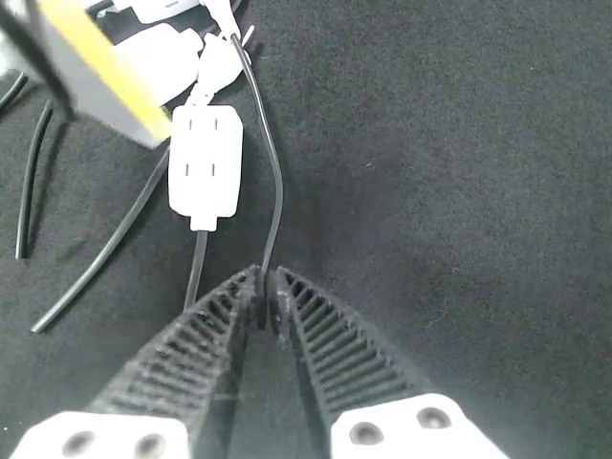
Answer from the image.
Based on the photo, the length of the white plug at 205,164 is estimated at 56 mm.
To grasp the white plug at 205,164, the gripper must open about 31 mm.
